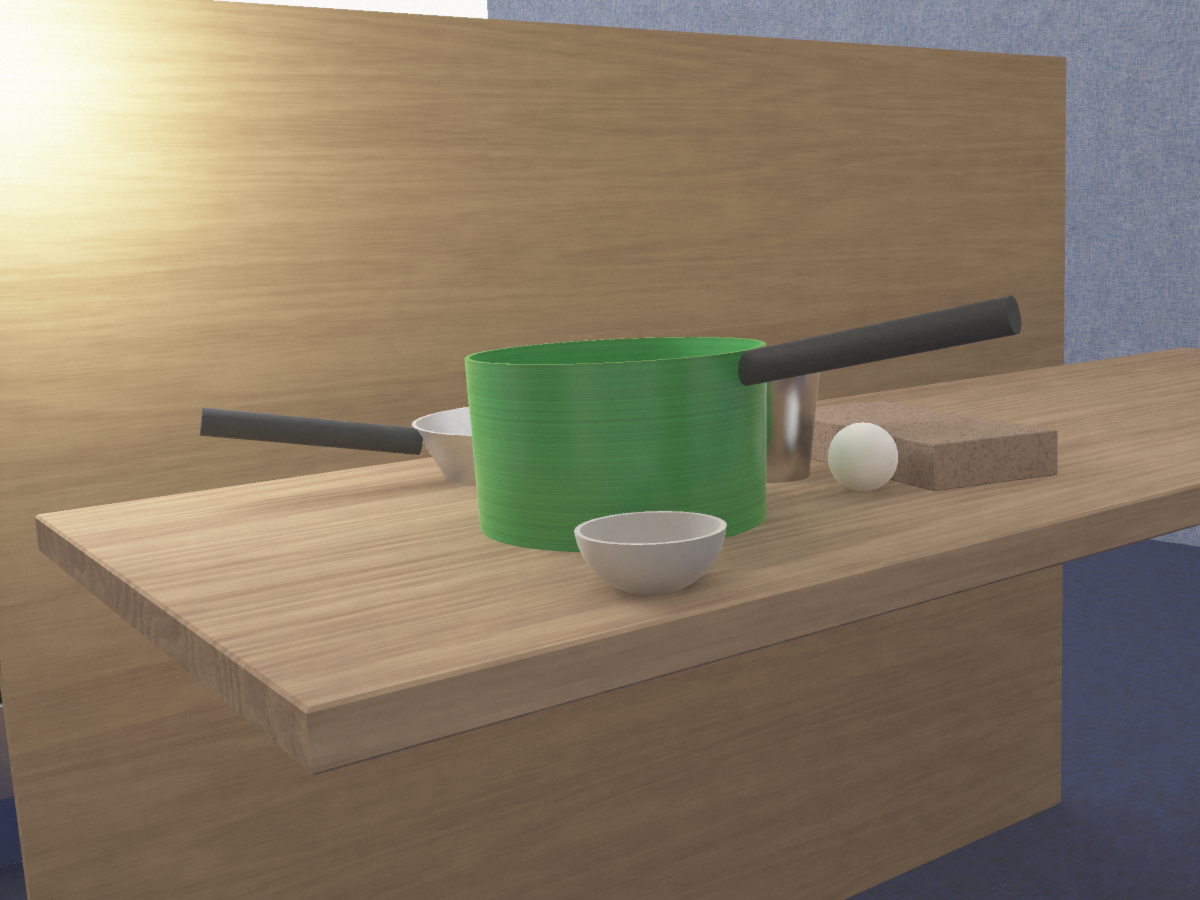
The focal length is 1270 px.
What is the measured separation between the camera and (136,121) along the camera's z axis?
119.4cm

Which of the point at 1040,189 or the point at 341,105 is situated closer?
the point at 341,105

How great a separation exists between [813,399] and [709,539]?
0.335m

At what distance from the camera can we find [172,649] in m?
0.693

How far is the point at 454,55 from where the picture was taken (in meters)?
1.370

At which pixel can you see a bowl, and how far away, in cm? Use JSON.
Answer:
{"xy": [651, 559], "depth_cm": 64.8}

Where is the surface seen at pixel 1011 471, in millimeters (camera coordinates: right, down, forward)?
(299, 16, 927)

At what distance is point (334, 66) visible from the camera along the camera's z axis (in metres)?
1.297

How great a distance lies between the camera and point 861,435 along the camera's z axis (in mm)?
896

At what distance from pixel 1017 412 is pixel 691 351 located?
493mm

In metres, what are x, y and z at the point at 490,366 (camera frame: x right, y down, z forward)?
(-0.068, -0.052, 0.789)

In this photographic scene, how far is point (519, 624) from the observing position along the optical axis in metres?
0.632

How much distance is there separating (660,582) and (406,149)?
2.712 ft

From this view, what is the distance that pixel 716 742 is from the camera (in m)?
1.683

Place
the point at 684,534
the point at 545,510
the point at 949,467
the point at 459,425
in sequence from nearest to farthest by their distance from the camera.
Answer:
the point at 684,534, the point at 545,510, the point at 949,467, the point at 459,425

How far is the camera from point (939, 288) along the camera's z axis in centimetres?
183.7

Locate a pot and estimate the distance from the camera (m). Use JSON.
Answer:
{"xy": [658, 420], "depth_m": 0.760}

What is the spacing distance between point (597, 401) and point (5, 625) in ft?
2.341

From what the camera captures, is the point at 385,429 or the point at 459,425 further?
the point at 459,425
